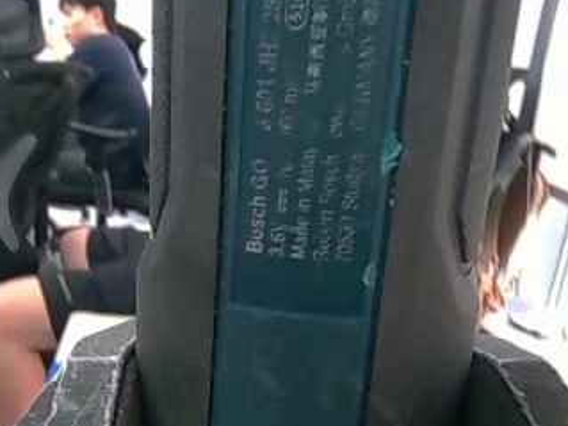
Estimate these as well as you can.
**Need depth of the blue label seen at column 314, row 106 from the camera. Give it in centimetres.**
About 6.2 centimetres from the camera.

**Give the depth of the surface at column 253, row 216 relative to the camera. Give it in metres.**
Around 0.064 metres.

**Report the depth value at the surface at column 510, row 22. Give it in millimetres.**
66 millimetres from the camera.

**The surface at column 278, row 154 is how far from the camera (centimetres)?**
The camera is 6.3 centimetres from the surface at column 278, row 154.

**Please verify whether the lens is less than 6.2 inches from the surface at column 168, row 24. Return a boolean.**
true

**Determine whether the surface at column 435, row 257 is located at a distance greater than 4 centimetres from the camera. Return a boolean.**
true

